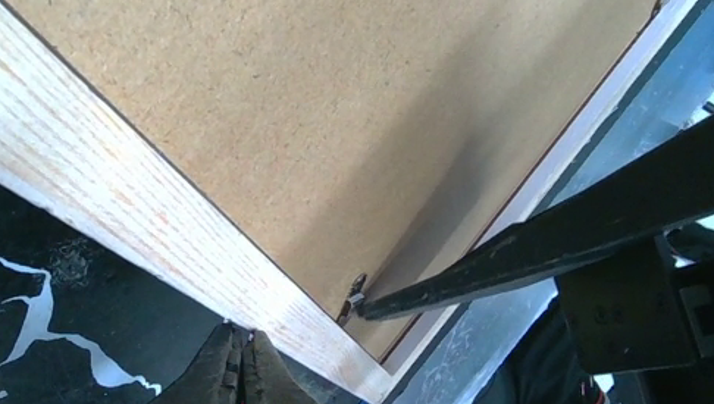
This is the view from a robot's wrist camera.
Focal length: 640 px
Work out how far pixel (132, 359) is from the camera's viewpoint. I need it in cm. Estimated at 14.4 cm.
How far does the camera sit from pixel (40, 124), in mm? Roughly 78 mm from the viewpoint.
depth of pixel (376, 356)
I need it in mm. 270 mm, roughly.
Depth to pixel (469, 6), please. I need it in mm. Its depth is about 168 mm.
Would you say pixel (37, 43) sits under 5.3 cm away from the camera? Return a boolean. false
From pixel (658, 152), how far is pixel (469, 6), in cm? ~6.4 cm
